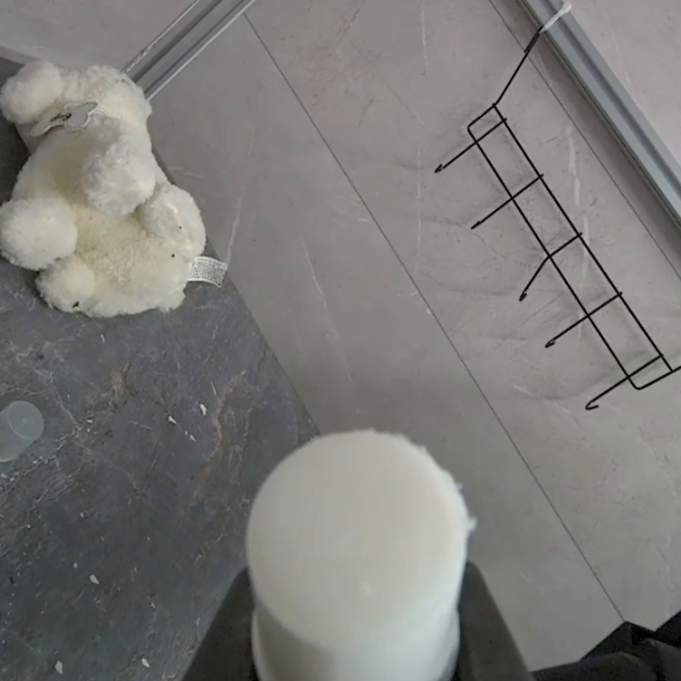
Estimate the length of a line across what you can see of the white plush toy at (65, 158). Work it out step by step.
True span ~ 21.4 cm
Opposite edges: (23, 68), (137, 311)
Span in pixels = sqrt((137 - 23)**2 + (311 - 68)**2) = 268 px
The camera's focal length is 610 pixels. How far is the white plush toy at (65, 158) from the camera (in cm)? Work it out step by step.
Depth = focal length * true span / span in pixels = 610 * 21.4 / 268 = 48.7 cm
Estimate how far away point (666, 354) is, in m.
0.670
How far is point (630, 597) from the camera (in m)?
0.690
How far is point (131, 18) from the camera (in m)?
0.728
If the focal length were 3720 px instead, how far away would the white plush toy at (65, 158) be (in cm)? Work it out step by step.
Depth = focal length * true span / span in pixels = 3720 * 21.4 / 268 = 297.0 cm
